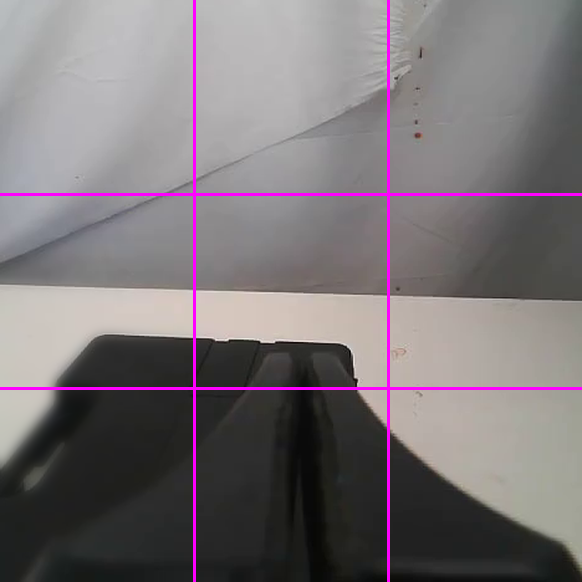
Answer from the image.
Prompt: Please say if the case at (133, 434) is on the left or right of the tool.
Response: Left.

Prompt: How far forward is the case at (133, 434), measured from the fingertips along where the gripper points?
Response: Approximately 22.5 cm.

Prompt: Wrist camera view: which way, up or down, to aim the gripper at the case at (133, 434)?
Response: Down.

